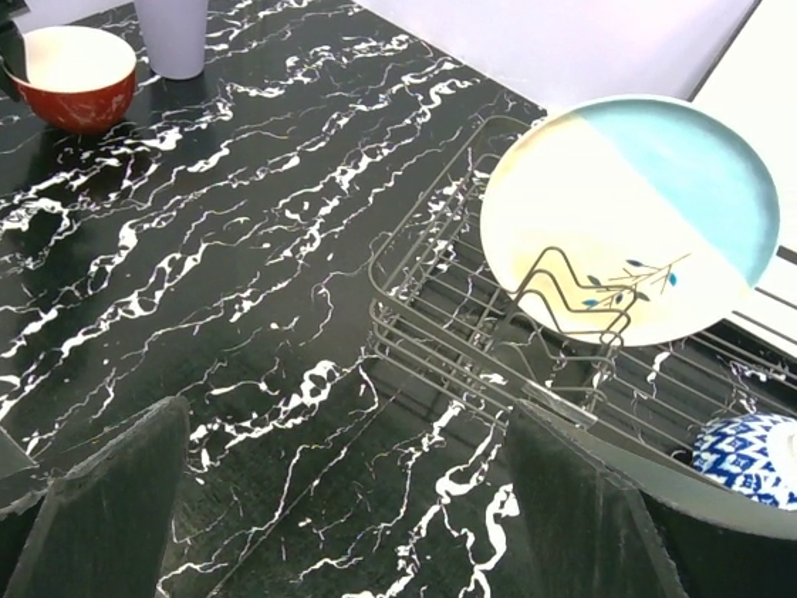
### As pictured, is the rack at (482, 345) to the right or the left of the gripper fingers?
Right

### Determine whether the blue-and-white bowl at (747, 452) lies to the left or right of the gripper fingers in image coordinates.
Right

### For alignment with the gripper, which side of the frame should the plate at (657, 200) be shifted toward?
Left

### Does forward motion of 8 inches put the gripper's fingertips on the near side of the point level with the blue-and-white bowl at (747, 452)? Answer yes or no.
No

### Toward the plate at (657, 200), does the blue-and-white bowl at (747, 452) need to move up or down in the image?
Up

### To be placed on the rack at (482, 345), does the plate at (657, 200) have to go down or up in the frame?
Down

